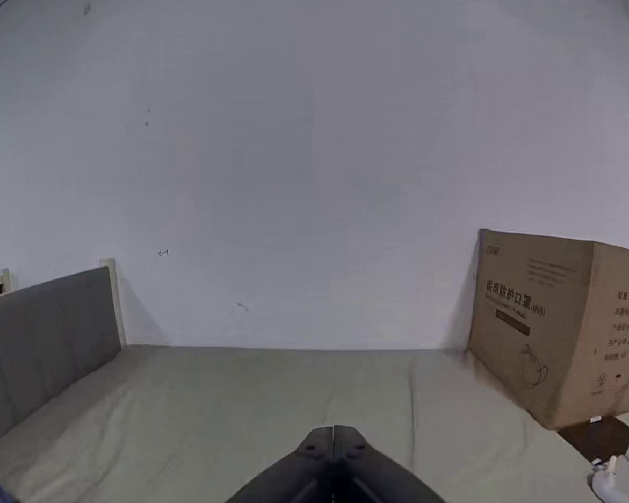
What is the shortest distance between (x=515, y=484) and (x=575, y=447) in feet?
0.79

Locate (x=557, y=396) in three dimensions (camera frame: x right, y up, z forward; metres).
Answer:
(0.615, -0.337, 0.542)

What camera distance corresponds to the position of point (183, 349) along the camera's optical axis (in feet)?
3.67

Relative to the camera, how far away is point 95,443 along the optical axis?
1.650 feet

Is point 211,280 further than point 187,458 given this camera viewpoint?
Yes

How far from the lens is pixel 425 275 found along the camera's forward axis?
1.12 metres

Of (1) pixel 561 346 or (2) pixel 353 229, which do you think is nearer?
(1) pixel 561 346

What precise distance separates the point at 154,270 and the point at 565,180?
1819mm

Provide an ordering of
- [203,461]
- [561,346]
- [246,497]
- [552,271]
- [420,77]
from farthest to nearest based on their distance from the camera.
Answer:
[420,77] > [552,271] > [561,346] > [203,461] > [246,497]

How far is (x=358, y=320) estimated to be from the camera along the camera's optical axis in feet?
3.74

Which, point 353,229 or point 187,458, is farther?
point 353,229

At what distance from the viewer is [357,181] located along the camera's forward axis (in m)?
1.10

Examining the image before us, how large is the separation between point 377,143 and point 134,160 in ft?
3.18

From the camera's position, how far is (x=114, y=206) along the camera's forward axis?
112.4cm

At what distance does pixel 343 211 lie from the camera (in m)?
1.11

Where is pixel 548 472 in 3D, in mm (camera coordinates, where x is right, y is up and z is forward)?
(495, -439, 391)

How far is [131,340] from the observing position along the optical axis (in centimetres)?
116.8

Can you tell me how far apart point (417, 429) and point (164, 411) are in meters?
0.66

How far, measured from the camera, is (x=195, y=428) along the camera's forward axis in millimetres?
616

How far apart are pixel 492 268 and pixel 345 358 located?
642 millimetres

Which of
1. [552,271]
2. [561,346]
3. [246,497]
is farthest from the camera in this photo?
[552,271]

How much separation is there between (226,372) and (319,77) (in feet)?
3.67

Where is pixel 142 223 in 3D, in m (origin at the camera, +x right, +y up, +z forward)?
(-0.699, 0.135, 1.132)
